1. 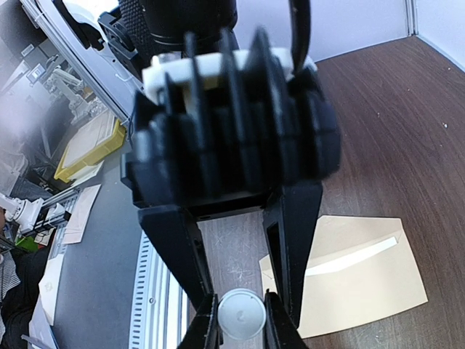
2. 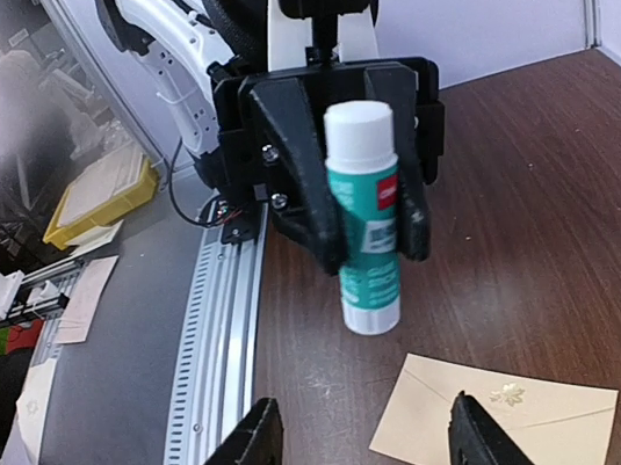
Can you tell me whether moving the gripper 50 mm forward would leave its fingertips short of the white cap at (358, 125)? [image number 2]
No.
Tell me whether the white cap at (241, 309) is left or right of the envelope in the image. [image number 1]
left
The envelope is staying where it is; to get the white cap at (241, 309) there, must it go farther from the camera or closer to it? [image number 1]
farther
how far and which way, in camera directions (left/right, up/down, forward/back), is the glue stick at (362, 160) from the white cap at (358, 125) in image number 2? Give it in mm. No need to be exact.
right: 1, down: 8, forward: 4
